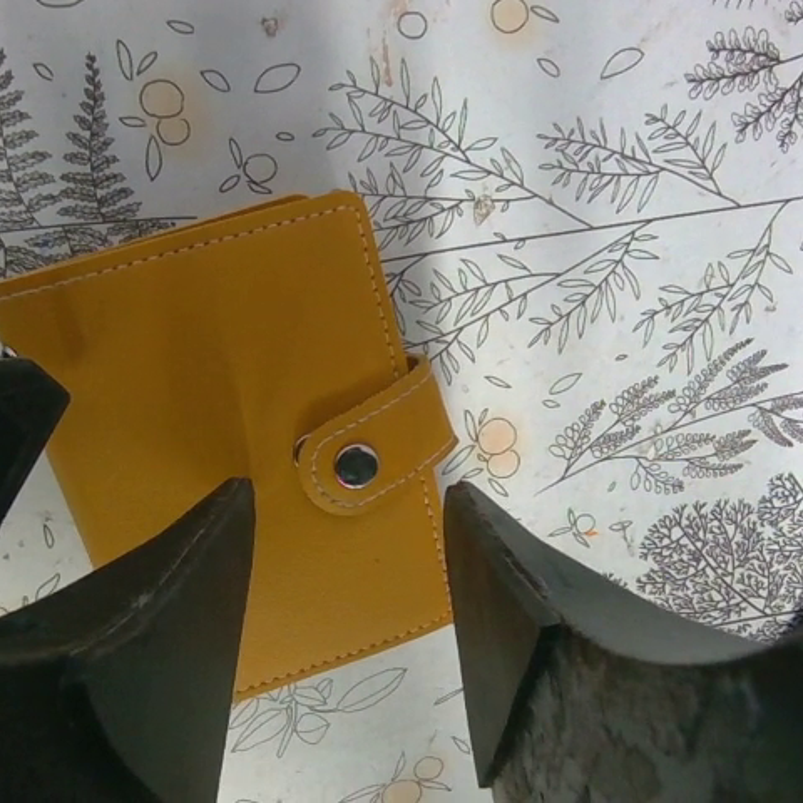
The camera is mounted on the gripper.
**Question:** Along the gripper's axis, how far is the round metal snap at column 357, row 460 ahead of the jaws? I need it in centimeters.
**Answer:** 1.0 cm.

